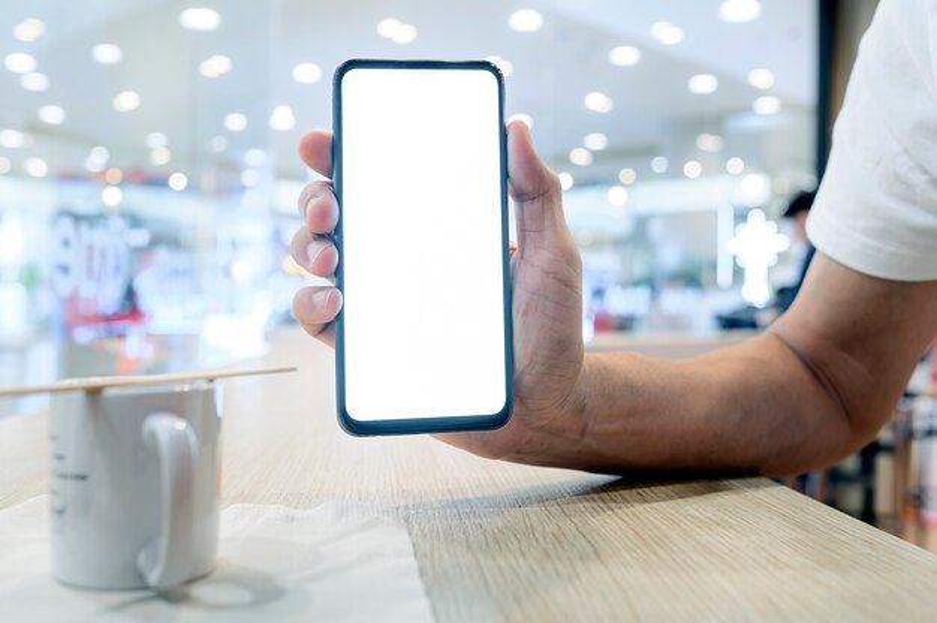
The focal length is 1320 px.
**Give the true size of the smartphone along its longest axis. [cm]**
17.7 cm

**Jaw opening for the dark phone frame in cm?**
8.2 cm

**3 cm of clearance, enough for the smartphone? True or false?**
false

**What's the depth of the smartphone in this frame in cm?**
63.5 cm

